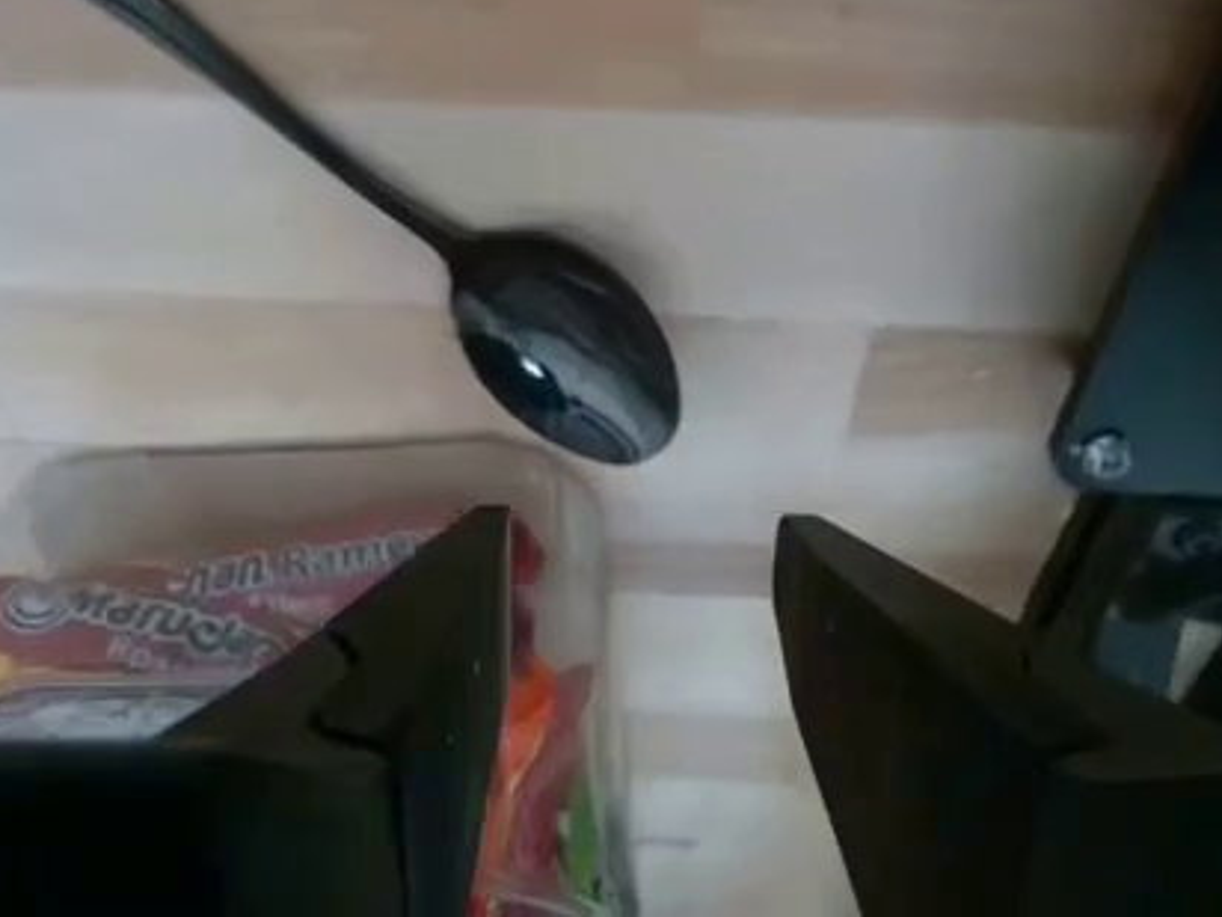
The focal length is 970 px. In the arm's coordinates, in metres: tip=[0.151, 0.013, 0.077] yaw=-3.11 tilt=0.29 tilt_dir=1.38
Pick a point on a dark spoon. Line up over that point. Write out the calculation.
Dark spoon: at (565, 354)
Where the gripper would land: (649, 195)
Error right in the image: about -0.015 m
Error up in the image: about -0.025 m
Image right, in the arm's axes = (cos(yaw), sin(yaw)) = (cos(-3.11), sin(-3.11)) = (-1.000, -0.032)
Image up, in the arm's axes = (-sin(yaw), cos(yaw)) = (0.032, -1.000)
Move = error right * image right + error up * image up = -0.015 * (-1.000, -0.032) + (-0.025) * (0.032, -1.000) = (0.014, 0.025) m
New position = tip + move = (0.151, 0.013) + (0.014, 0.025) = (0.165, 0.038) m
Length of the move = sqrt(0.014^2 + 0.025^2) = 0.029 m
Lined up already (within 0.02 m)? 0.029 >= 0.02, so no
